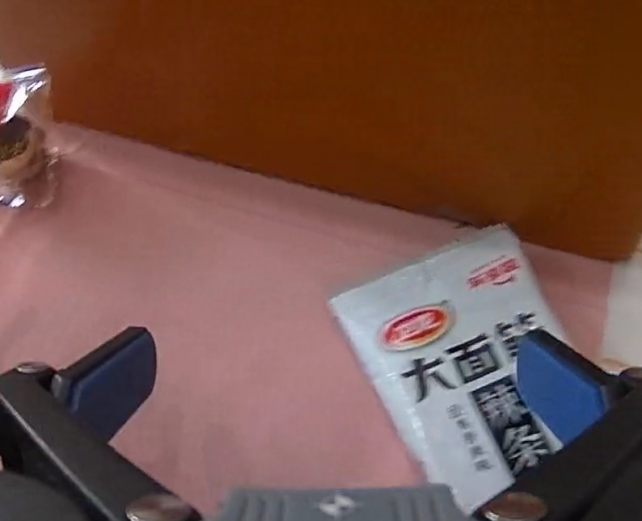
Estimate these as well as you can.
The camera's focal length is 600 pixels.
The actual distance between the spot at pixel (265, 310) and the spot at pixel (432, 284) is close to 5 cm.
The straight-line distance between the spot at pixel (17, 276) and the spot at pixel (548, 292) is 20 cm.
The depth of the spot at pixel (141, 141) is 25 cm.
Comparing the spot at pixel (496, 309) and the spot at pixel (17, 276), the more distant object is the spot at pixel (17, 276).
The distance between the lens and the spot at pixel (69, 359) is 20 cm.
From the viewpoint of this photo, the spot at pixel (432, 284) is 19 cm away.
The camera sees the spot at pixel (265, 310) at a depth of 20 cm.
The straight-line distance between the spot at pixel (141, 141) and the spot at pixel (69, 359) is 10 cm.
